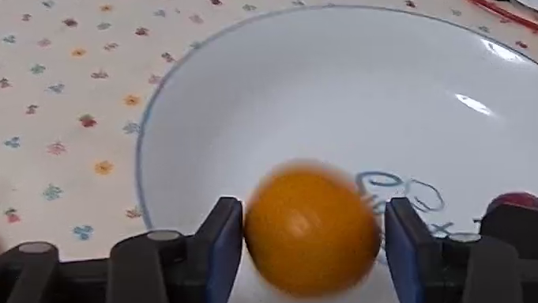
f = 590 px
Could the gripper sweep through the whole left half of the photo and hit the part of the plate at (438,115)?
no
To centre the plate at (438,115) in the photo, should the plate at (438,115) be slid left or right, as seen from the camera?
left
